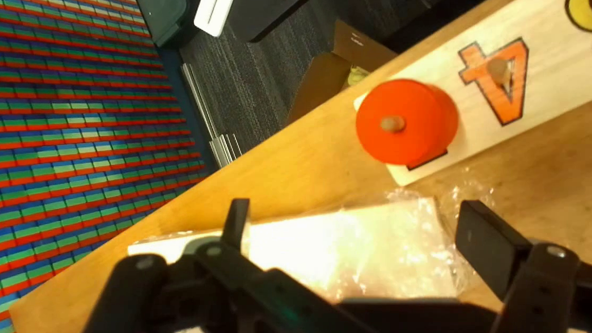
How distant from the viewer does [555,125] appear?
0.179 meters

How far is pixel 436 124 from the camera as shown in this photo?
5.97 inches

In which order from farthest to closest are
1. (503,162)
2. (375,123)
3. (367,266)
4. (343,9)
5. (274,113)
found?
(274,113) > (343,9) > (367,266) > (503,162) > (375,123)

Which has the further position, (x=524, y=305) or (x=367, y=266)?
(x=367, y=266)

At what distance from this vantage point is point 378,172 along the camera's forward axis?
22.1cm

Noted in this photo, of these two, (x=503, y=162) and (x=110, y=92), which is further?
(x=110, y=92)

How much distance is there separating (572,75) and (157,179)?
3.322 ft

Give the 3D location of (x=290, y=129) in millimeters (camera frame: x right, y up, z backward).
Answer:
(-4, 23, -245)

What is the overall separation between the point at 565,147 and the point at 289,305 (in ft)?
0.517

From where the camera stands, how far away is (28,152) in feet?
2.644

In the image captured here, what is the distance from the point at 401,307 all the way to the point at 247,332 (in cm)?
3.9

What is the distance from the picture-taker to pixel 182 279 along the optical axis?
11.2 centimetres

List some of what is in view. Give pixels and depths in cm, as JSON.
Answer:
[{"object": "pale board", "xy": [344, 246], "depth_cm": 21.9}]

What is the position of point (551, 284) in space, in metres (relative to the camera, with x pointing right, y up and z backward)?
(0.062, -0.029, -0.098)

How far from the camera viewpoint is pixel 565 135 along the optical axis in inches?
7.02

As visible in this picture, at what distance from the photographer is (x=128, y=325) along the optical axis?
0.279 ft

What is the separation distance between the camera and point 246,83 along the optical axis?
130.5cm

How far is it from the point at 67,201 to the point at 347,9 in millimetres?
877
